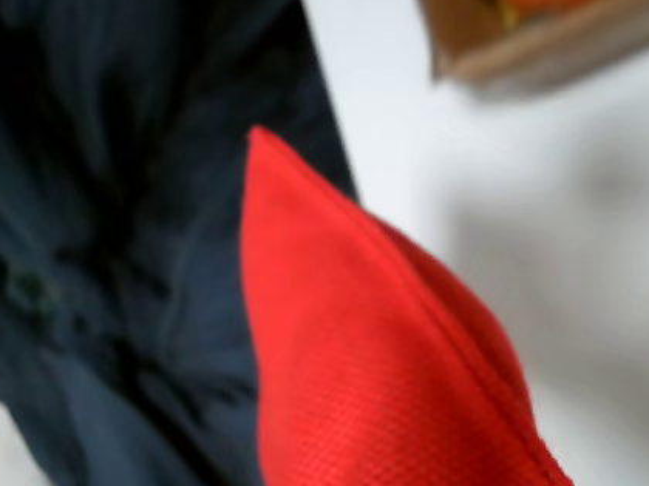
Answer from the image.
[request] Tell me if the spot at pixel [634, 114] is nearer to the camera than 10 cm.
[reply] no
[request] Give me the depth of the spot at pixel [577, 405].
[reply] Approximately 28.9 cm.
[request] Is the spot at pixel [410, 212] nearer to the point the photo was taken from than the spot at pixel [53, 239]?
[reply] yes
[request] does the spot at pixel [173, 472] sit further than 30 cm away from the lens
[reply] yes
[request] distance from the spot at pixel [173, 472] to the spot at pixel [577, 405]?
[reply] Just about 44.5 cm.
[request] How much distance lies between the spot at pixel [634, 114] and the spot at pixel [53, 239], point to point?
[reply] Around 47.8 cm, point to point.
